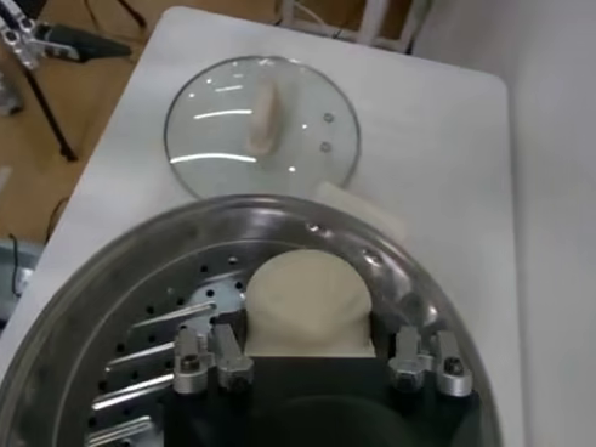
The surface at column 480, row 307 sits 515 mm from the camera.
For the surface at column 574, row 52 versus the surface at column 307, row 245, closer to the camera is the surface at column 307, row 245.
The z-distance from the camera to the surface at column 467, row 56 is 954 mm.
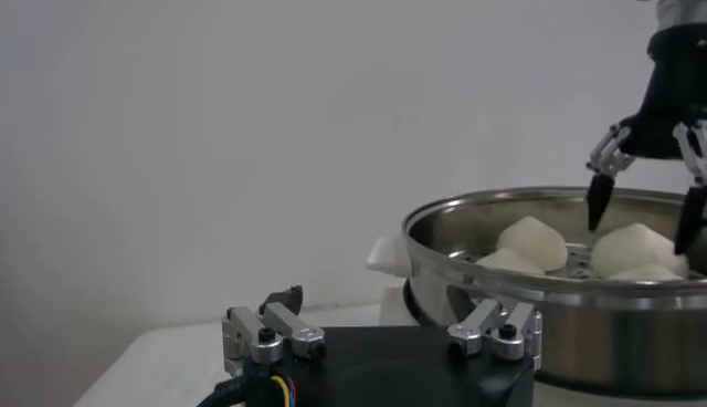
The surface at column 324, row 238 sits 650 mm from the camera.
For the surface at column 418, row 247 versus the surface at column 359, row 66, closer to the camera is the surface at column 418, row 247.
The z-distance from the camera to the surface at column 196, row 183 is 615 mm.
